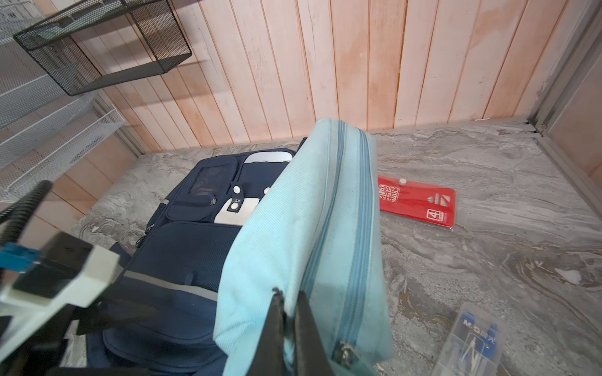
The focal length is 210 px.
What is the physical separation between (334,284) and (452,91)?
1.870 feet

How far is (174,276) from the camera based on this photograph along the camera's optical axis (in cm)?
32.2

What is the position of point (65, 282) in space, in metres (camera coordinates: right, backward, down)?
(-0.160, -0.152, 0.067)

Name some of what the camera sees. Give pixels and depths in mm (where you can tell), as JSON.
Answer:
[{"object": "light-blue zipped pouch", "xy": [309, 227]}, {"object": "red packet", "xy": [417, 201], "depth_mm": 371}]

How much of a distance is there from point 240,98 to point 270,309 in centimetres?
60.6

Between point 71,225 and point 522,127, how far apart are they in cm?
120.9

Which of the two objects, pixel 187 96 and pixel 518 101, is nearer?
pixel 518 101

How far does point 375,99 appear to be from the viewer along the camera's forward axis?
20.59 inches

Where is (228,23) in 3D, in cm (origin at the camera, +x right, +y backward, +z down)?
(-13.5, -48.9, -34.9)

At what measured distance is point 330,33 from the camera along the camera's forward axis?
1.497ft

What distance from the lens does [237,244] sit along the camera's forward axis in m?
0.106

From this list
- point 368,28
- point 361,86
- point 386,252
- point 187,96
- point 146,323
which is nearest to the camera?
point 146,323

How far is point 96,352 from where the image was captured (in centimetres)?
26.9

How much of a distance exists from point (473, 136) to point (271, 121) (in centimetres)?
48.7

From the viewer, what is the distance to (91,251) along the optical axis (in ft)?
0.557

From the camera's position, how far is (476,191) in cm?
36.5

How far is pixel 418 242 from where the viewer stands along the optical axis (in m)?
0.333
